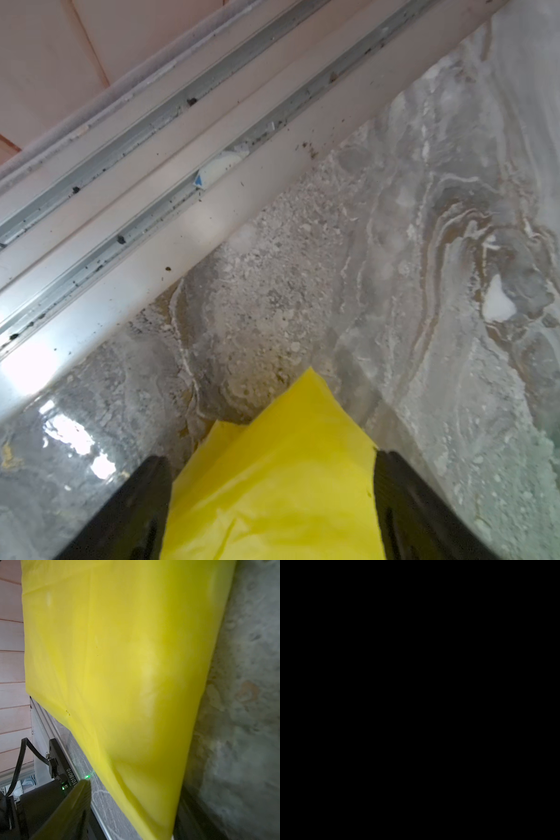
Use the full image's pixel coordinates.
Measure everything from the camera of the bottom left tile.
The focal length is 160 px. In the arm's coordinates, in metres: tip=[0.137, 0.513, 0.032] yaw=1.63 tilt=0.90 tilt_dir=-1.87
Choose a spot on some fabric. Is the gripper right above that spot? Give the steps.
Fabric: at (121, 656)
Going straight down, the gripper lands at: (154, 775)
Offset right in the image ≈ 0.001 m
Offset up in the image ≈ 0.072 m
Image right, in the arm's axes = (cos(yaw), sin(yaw)) = (cos(1.63), sin(1.63)) = (-0.059, 0.998)
Image up, in the arm's axes = (-sin(yaw), cos(yaw)) = (-0.998, -0.059)
Move = offset right × image right + offset up × image up = 0.001 × (-0.059, 0.998) + 0.072 × (-0.998, -0.059) = (-0.072, -0.003) m
Goal = tip + move = (0.137, 0.513) + (-0.072, -0.003) = (0.065, 0.510) m
Distance to move = √((-0.072)² + (-0.003)²) = 0.072 m
Lined up (within 0.02 m)? 0.072 ≥ 0.02, so no
